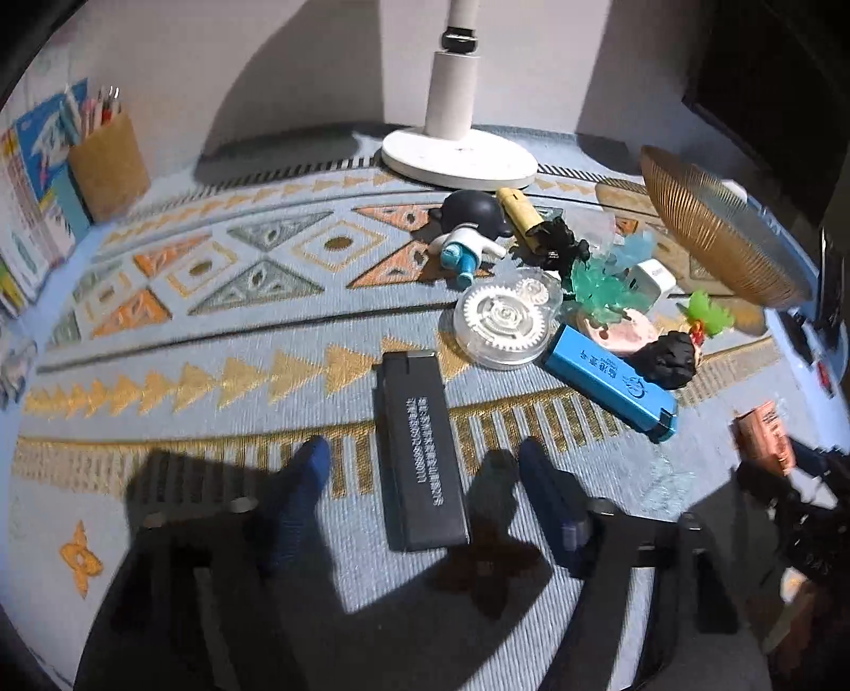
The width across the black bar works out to 3 cm.
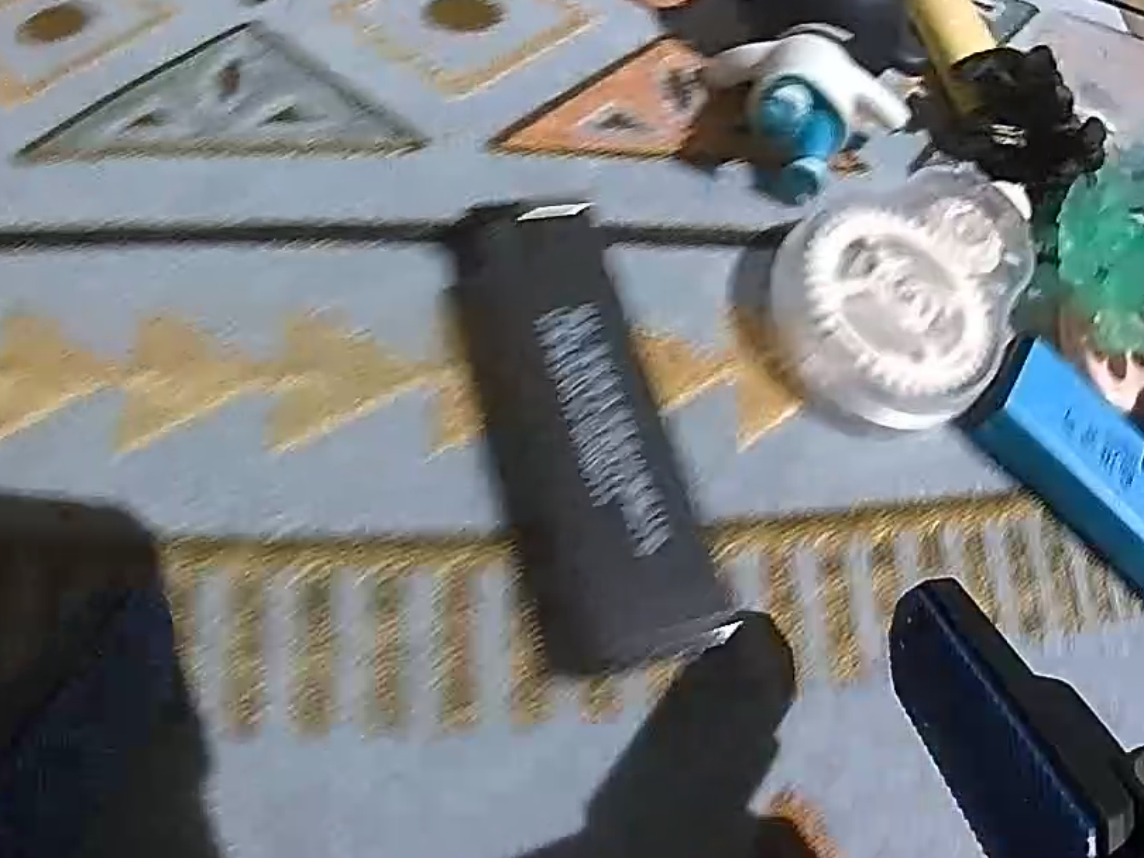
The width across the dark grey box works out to 3 cm.
